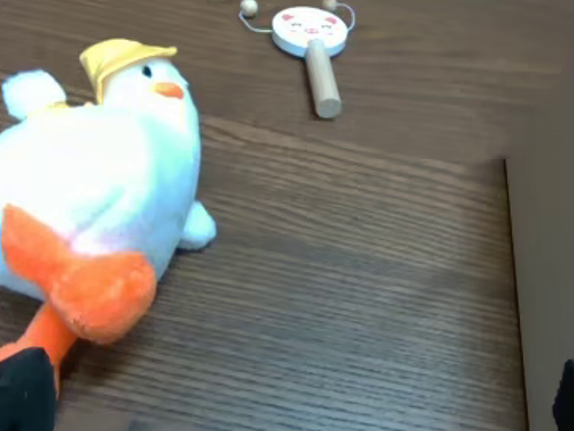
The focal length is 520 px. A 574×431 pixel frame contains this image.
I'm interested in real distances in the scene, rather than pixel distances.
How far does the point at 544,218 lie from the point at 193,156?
0.16 m

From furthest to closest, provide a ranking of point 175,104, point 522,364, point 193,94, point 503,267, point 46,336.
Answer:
point 193,94
point 503,267
point 522,364
point 175,104
point 46,336

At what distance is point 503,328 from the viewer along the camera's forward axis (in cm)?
23.8

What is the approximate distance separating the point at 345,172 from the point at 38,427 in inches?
8.28

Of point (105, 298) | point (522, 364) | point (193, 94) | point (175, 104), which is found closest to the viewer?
point (105, 298)

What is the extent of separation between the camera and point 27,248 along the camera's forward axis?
0.16m

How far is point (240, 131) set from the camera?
0.945ft

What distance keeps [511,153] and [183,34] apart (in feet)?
0.71

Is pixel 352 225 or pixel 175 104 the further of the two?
pixel 352 225

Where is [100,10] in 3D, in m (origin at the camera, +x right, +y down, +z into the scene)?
(-0.120, -0.133, 0.333)

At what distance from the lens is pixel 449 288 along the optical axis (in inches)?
9.71

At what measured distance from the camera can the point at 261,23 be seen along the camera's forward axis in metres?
0.35

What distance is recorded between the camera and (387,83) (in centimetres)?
32.9

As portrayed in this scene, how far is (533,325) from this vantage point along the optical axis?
23.1 cm

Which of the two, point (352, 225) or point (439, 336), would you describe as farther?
point (352, 225)

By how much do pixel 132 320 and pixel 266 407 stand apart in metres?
0.07

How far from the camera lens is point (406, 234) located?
0.26m

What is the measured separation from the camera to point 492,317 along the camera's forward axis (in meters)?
0.24

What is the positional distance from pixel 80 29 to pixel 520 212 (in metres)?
0.28

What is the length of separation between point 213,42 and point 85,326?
0.22m

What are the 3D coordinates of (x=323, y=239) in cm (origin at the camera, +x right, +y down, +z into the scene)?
(1.8, 1.1, 25.4)

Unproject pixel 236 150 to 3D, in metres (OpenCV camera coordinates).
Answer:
(-0.027, -0.035, 0.279)

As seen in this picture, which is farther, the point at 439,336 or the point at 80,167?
the point at 439,336
